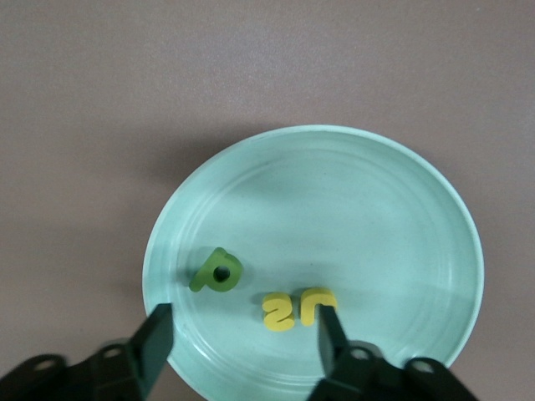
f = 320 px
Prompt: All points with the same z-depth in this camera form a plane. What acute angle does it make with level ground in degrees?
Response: Roughly 14°.

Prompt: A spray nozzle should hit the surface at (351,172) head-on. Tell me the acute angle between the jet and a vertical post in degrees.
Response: Roughly 9°.

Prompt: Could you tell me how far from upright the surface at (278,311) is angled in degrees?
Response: Roughly 84°.

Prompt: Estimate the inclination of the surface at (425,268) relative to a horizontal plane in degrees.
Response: Roughly 25°.

